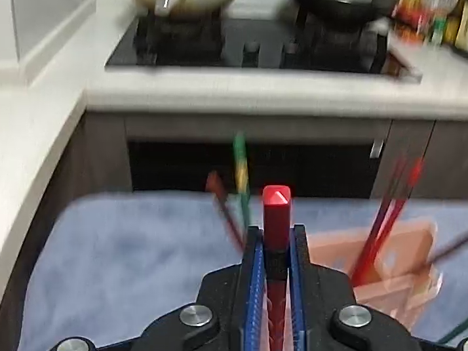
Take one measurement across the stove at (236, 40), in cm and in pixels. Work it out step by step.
Real size ≈ 72.2 cm
Edge pixels: (122, 36), (389, 47)
Size in pixels = √((389 - 122)² + (47 - 36)²) = 267 px
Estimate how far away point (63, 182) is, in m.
0.658
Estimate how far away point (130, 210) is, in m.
0.559
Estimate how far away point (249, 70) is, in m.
0.905
